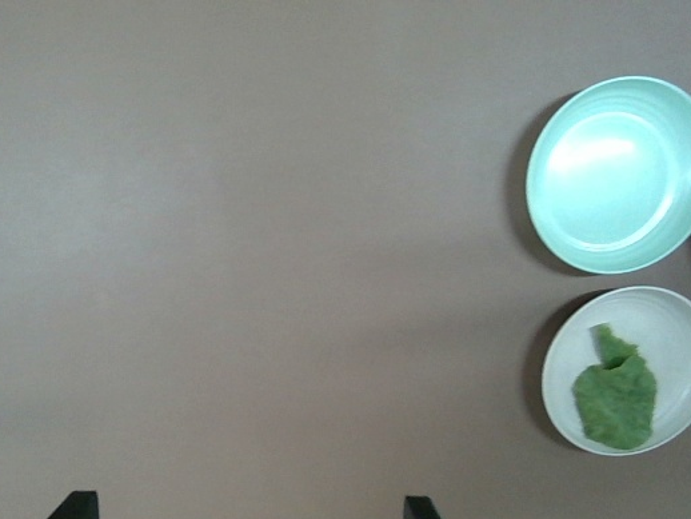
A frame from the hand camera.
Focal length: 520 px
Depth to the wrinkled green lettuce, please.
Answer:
About 586 millimetres.
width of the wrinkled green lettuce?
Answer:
About 91 millimetres.
